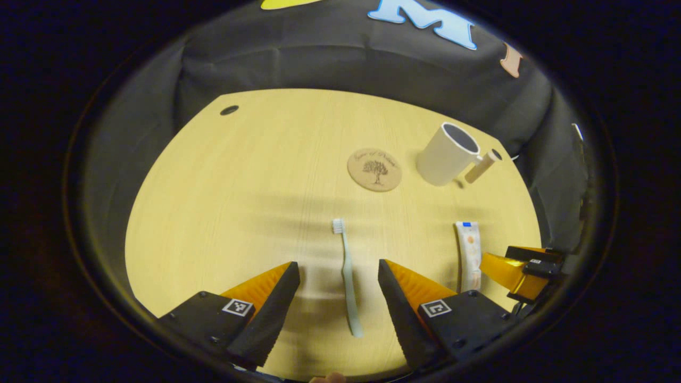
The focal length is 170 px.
From the lens, the square black-and-white marker at pixel (238, 307) is about 59mm away.
A string stretched from the square black-and-white marker at pixel (238, 307) to the point at (275, 315) would measure 25mm.
Checking the point at (271, 256) against the point at (295, 83), the one with less depth is the point at (271, 256).
The real-world distance between the point at (231, 247) and the point at (245, 260) is approximately 28mm.
A string stretched from the point at (295, 83) to the point at (338, 269) would measure 599mm.
The z-distance from the camera to the point at (275, 315) is 73mm.
In camera coordinates, the point at (231, 247) has a depth of 178mm.
